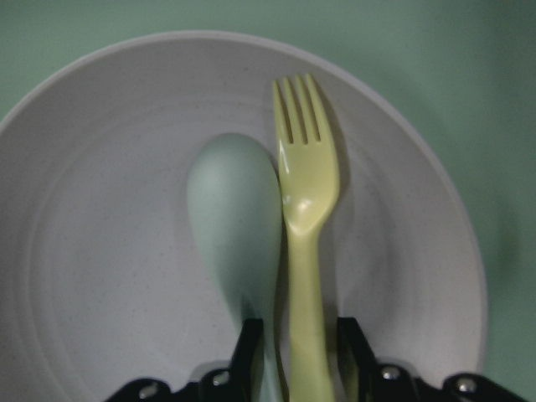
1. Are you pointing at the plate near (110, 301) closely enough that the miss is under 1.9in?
No
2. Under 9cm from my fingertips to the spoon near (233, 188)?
Yes
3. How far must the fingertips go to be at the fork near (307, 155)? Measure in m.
0.077m
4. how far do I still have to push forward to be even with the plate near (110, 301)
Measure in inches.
0.3in
